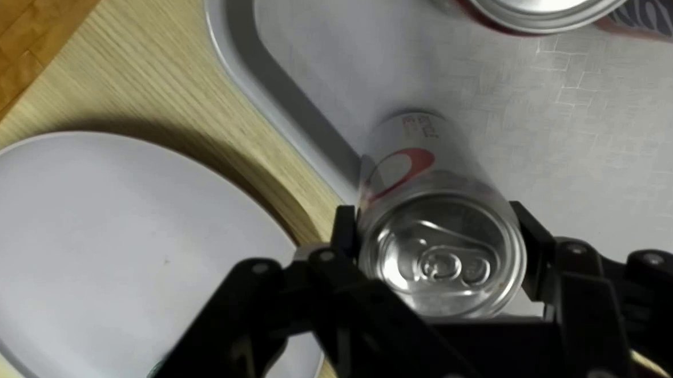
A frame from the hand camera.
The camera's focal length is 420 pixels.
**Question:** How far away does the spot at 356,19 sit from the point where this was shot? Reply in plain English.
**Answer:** About 20.7 centimeters from the camera.

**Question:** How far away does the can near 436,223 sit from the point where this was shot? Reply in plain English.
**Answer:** About 13.6 centimeters from the camera.

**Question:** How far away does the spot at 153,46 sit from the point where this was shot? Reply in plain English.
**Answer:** About 23.2 centimeters from the camera.

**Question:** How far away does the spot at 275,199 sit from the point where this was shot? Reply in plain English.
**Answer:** About 26.0 centimeters from the camera.

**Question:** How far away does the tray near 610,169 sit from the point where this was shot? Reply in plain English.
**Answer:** About 21.9 centimeters from the camera.

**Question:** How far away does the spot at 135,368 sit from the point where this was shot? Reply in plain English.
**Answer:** About 33.5 centimeters from the camera.

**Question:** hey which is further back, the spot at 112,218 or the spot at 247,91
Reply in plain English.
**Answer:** The spot at 112,218 sits farther back.

